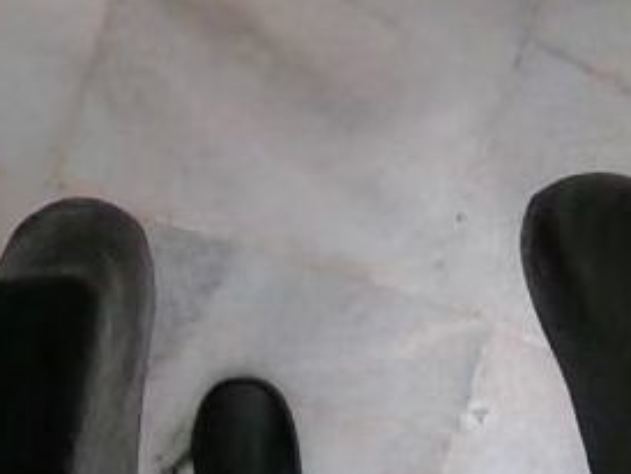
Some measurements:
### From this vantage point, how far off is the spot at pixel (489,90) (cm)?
It's 63.9 cm away.

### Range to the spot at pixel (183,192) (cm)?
The camera is 62.8 cm from the spot at pixel (183,192).

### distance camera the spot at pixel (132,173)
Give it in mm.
It's 626 mm away.

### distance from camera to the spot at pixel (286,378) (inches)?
24.6 in or so.

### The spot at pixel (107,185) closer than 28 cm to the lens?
No

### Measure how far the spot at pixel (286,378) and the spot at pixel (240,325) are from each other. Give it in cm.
Approximately 4.7 cm.

